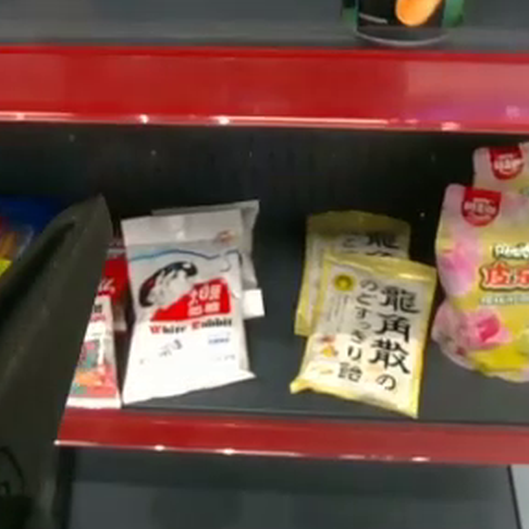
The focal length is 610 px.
(1) Not the length, the width: how wide is the yellow bag at (365, 343)?
(A) 7.4 inches (B) 4.7 inches
Solution: (B) 4.7 inches
(2) Depth reading at the yellow bag at (365, 343)?
(A) 7.5 inches (B) 13.9 inches (C) 25.6 inches
Solution: (C) 25.6 inches
